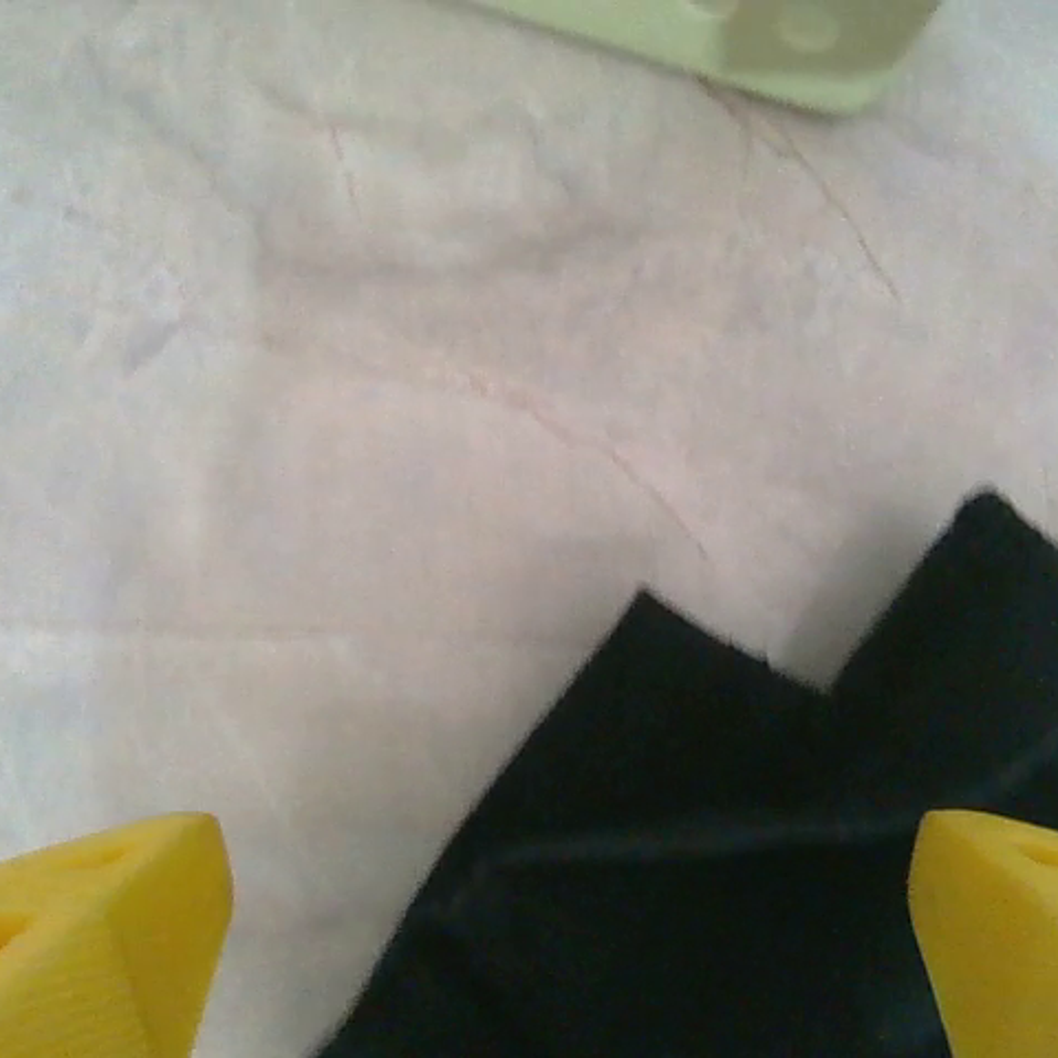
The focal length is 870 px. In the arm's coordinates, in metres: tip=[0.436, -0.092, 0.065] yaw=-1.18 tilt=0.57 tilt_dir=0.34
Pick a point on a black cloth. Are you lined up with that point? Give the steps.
Black cloth: pixel (675, 876)
Spot straight below the gripper: (561, 800)
Error right in the image ≈ 0.016 m
Error up in the image ≈ -0.010 m
Image right, in the arm's axes = (cos(yaw), sin(yaw)) = (cos(-1.18), sin(-1.18)) = (0.381, -0.925)
Image up, in the arm's axes = (-sin(yaw), cos(yaw)) = (0.925, 0.381)
Move = error right × image right + error up × image up = 0.016 × (0.381, -0.925) + (-0.010) × (0.925, 0.381) = (-0.003, -0.019) m
New position = tip + move = (0.436, -0.092) + (-0.003, -0.019) = (0.433, -0.111) m
Length of the move = √((-0.003)² + (-0.019)²) = 0.019 m
Lined up (within 0.02 m)? 0.019 < 0.02, so yes
